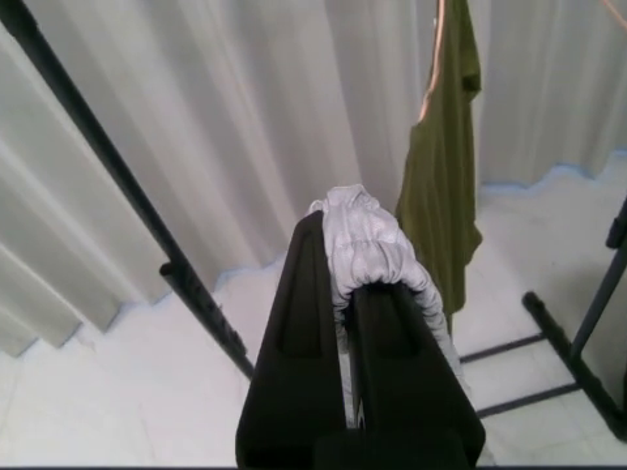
Q1. What's the depth of the point at (77, 167) in this frame, in cm? Round it. Leave out the unit.
A1. 105

Q2. What's the depth of the point at (59, 230) in this frame, in cm? Round it. Leave out the unit.
A2. 120

Q3. What's the depth of the point at (511, 64) in this frame, in cm? Round it. Leave out the unit.
A3. 114

Q4. What's the depth of the point at (557, 76) in this frame, in cm? Round it. Leave out the unit.
A4. 119

Q5. What's the depth of the point at (352, 69) in this frame, in cm? Round it. Leave out the unit.
A5. 104

